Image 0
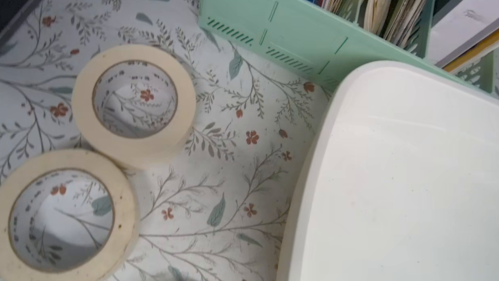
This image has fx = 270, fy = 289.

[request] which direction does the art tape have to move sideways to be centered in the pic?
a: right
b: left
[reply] a: right
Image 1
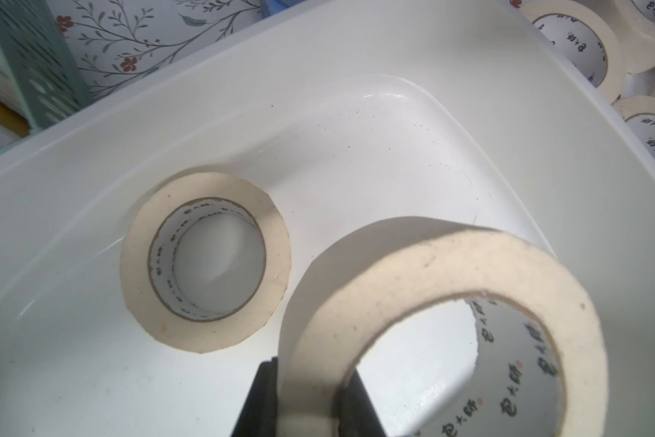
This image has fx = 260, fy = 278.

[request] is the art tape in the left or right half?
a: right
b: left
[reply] a: right
